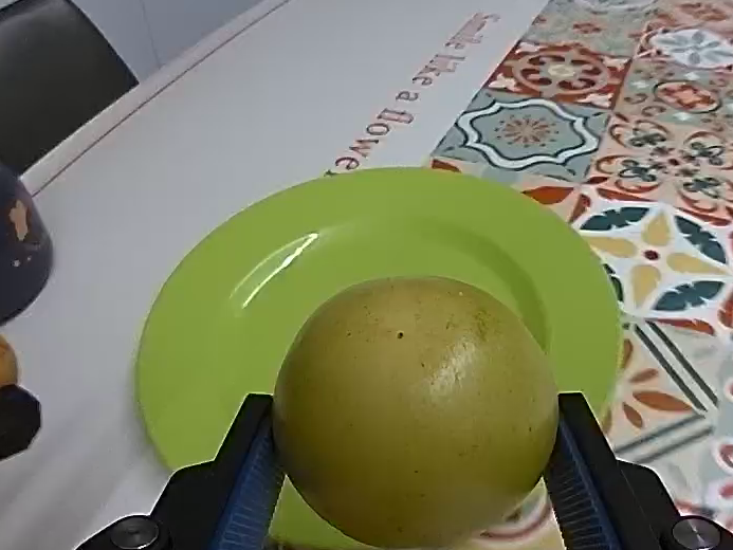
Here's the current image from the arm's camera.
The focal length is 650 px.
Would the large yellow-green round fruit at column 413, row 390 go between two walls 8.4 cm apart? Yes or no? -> Yes
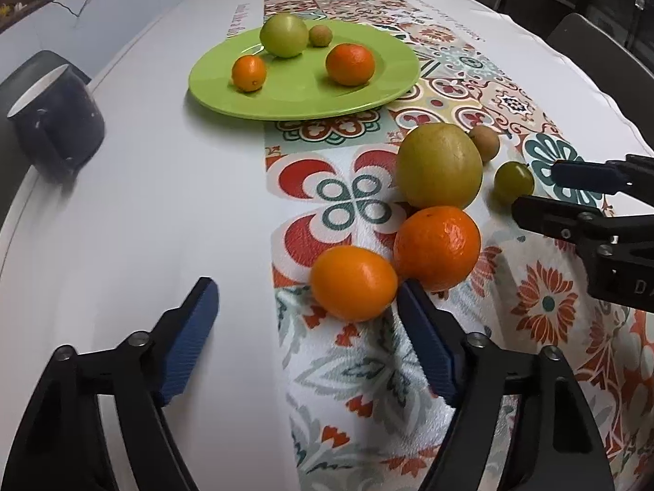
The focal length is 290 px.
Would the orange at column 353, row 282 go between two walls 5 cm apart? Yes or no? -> Yes
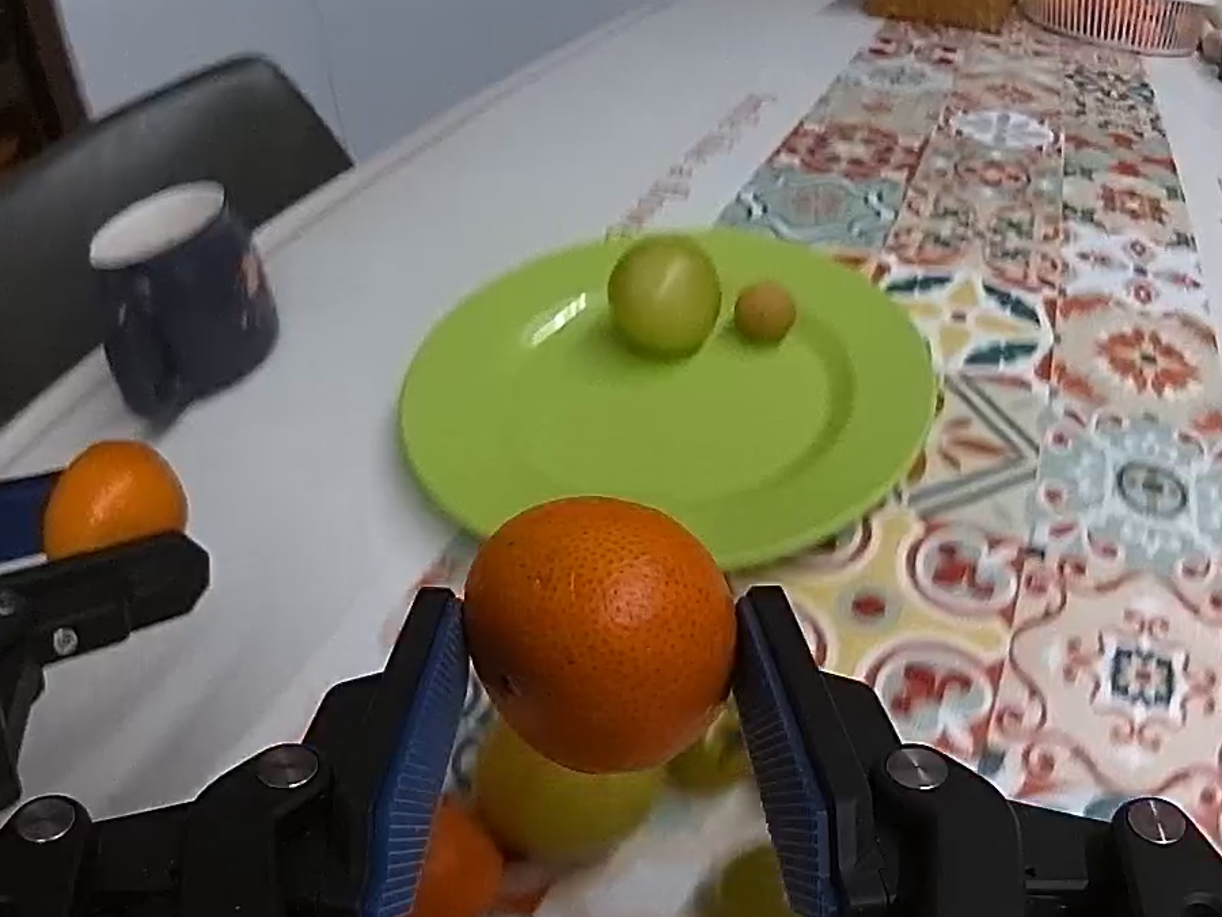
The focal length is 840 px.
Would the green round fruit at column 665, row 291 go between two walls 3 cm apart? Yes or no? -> No
